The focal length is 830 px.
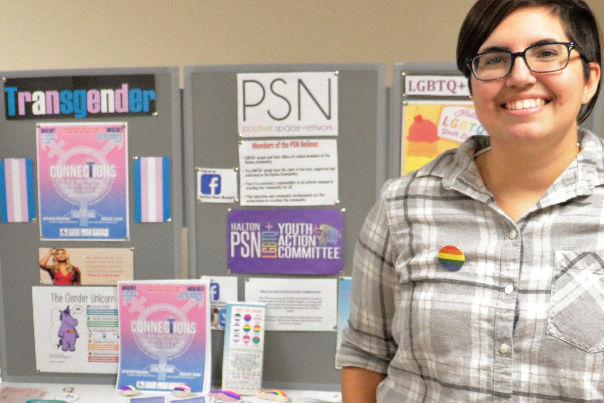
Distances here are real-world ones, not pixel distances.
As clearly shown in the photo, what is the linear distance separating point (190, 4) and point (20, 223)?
141 cm

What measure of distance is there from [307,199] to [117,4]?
1.54 meters

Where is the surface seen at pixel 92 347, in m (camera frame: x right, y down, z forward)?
(-0.55, 0.38, 2.13)

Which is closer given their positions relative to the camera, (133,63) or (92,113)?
(92,113)

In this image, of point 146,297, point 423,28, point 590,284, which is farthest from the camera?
point 423,28

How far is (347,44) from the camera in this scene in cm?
325

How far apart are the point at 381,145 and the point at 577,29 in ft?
3.23

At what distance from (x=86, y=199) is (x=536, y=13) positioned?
4.30 ft

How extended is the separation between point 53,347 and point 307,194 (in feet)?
2.57

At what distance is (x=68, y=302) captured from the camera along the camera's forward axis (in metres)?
2.13

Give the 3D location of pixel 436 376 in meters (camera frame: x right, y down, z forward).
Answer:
(0.18, 0.24, 1.16)

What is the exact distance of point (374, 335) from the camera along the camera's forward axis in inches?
51.6

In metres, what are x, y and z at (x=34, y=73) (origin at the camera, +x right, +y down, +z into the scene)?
(-0.68, -0.33, 2.10)

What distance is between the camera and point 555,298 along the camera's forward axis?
1.12 m

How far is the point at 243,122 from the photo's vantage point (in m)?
2.13

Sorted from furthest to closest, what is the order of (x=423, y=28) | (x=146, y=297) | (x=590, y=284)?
(x=423, y=28), (x=146, y=297), (x=590, y=284)

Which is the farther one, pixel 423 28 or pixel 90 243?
pixel 423 28

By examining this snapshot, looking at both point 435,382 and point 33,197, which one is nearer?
point 435,382

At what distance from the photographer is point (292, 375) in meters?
2.16

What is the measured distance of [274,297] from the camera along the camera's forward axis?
2.14 meters

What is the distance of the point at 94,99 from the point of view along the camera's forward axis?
2.11 m

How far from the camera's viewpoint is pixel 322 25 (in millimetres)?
3243

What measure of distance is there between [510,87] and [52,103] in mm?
1322
